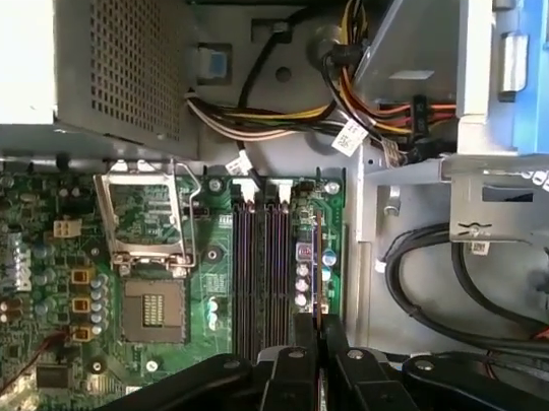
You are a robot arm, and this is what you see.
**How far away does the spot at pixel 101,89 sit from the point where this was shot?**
5.2 inches

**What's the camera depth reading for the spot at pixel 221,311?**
10.0 inches

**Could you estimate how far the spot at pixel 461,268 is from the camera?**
9.1 inches

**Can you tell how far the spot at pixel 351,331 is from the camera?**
10.2 inches

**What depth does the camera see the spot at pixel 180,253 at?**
9.8 inches

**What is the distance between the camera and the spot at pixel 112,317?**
10.1 inches

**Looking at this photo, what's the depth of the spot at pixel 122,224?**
10.0 inches

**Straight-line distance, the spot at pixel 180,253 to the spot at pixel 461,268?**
6.6 inches

